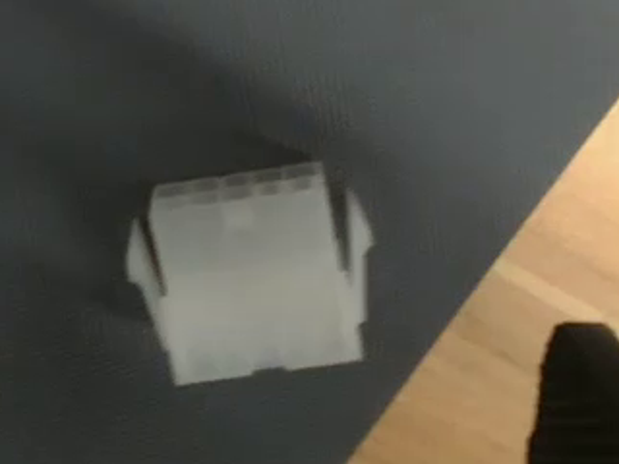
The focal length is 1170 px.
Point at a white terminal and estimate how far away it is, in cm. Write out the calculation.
Location: (254, 271)
Opposite edges: (139, 291), (367, 256)
Size in pixels = √((367 − 139)² + (291 − 256)²) = 231 px
Physical size ≈ 3.1 cm
Distance from the camera = focal length × physical size / size in pixels = 1170 × 3.1 / 231 = 15.7 cm
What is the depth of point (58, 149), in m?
0.157
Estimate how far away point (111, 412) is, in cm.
17.1
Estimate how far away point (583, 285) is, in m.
0.162
